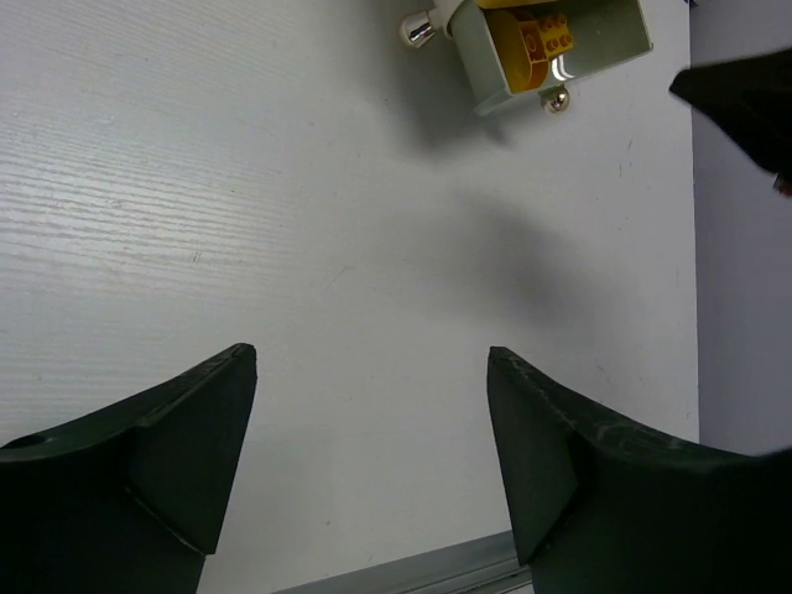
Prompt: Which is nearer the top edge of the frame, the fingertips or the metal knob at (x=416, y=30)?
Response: the metal knob at (x=416, y=30)

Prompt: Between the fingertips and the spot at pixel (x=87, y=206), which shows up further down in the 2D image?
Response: the fingertips

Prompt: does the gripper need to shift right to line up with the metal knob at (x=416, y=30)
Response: yes

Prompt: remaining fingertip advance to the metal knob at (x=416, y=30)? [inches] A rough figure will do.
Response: 12 inches

